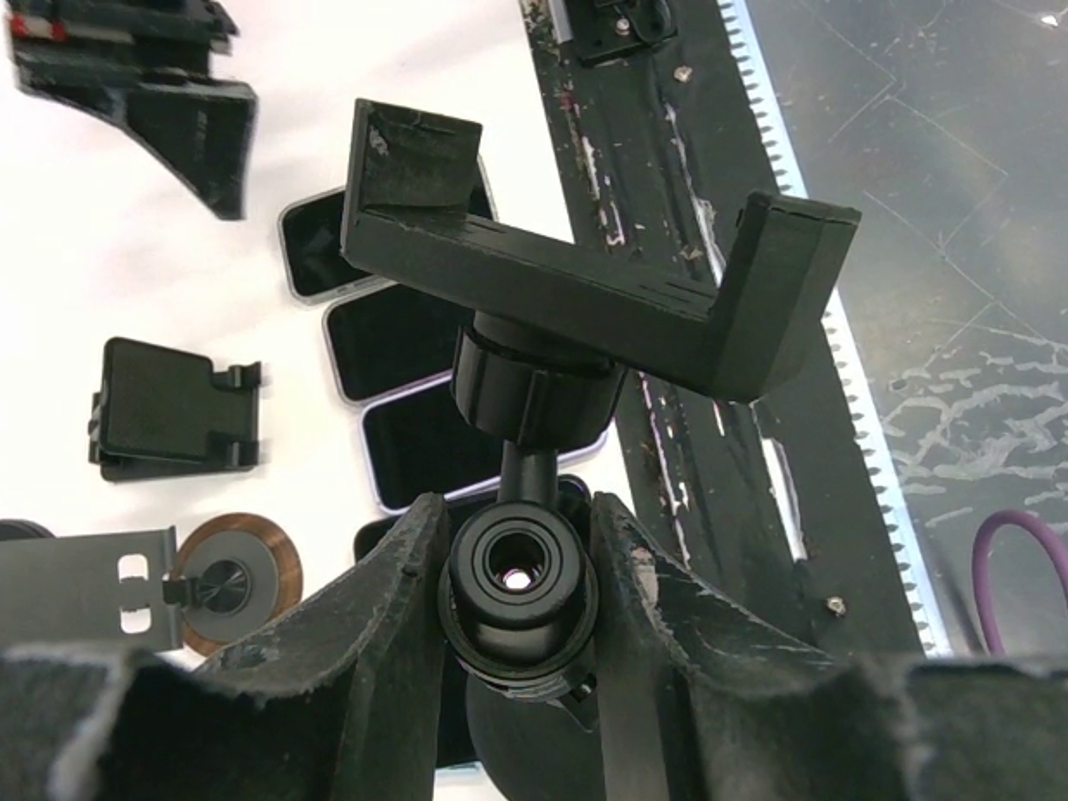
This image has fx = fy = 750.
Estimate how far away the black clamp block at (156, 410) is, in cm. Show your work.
True span ≈ 10.1 cm
Edge pixels: (94, 409), (257, 413)
Span in pixels = √((257 − 94)² + (413 − 409)²) = 163 px
Depth = focal length × true span ÷ span in pixels = 750 × 10.1 ÷ 163 = 46.5 cm
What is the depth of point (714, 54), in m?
0.497
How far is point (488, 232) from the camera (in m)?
0.116
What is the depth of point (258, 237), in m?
0.535
